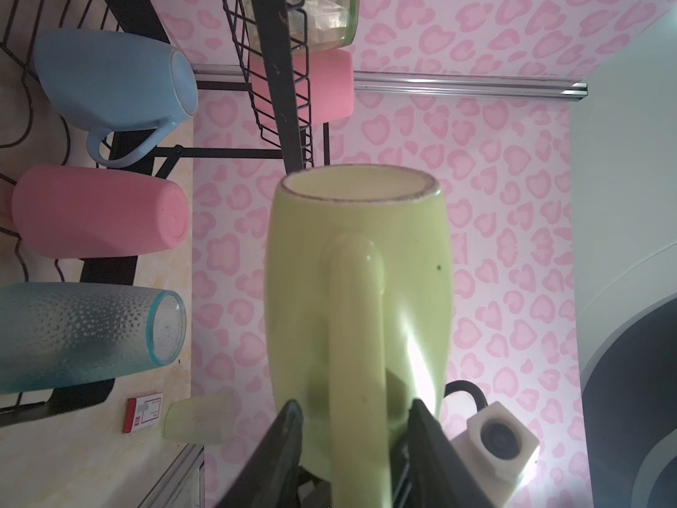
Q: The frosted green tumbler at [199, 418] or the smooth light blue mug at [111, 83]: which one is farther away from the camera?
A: the frosted green tumbler
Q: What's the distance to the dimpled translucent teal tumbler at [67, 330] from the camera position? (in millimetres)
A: 211 millimetres
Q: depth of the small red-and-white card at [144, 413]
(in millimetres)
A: 423 millimetres
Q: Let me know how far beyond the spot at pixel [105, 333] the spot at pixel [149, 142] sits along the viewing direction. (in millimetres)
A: 79 millimetres
